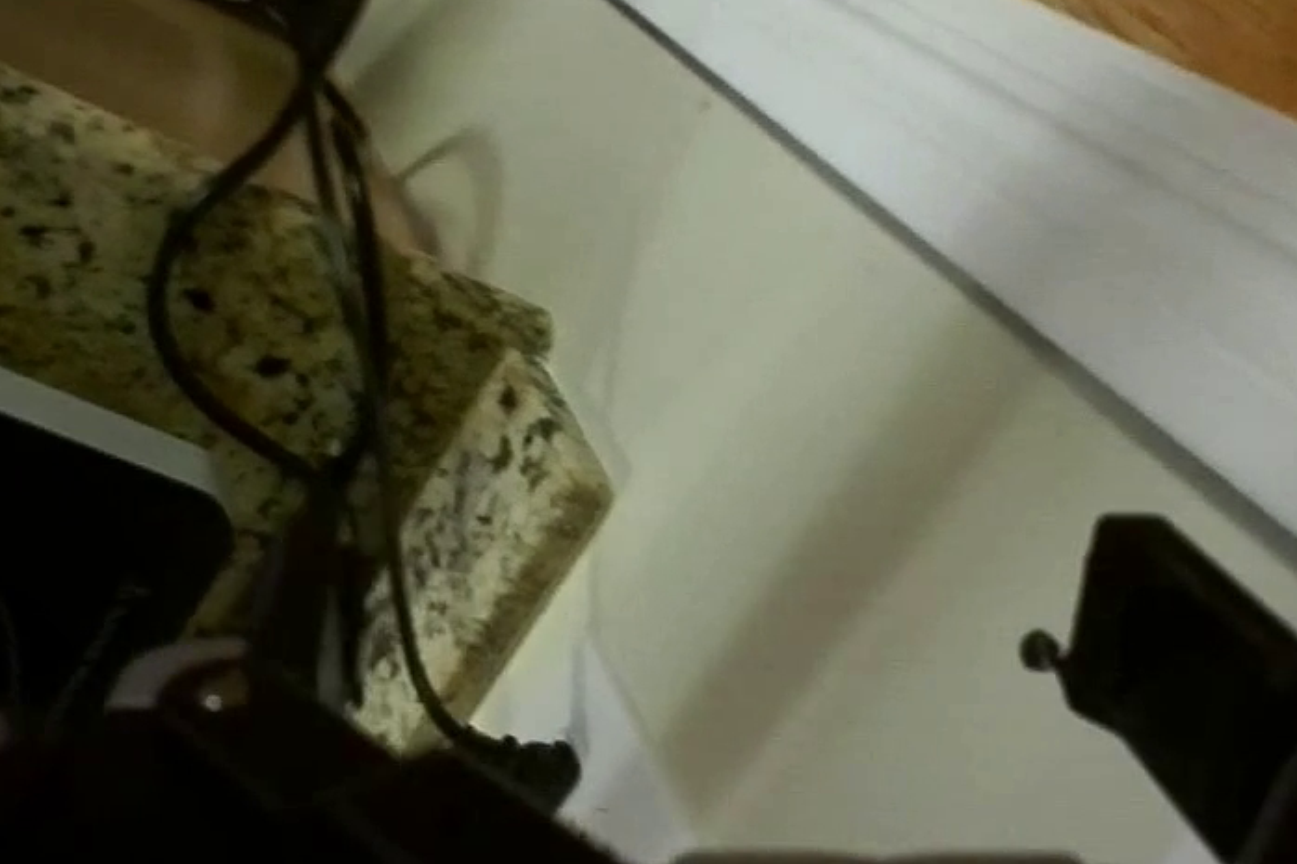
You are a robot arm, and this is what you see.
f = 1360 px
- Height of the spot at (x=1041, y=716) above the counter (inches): 12
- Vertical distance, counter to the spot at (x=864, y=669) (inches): 10
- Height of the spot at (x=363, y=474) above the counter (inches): 0
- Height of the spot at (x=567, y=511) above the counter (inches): 4
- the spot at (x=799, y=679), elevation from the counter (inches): 9
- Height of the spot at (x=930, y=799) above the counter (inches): 11
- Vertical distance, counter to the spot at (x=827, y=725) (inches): 10
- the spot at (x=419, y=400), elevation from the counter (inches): 0
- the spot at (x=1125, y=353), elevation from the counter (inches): 10
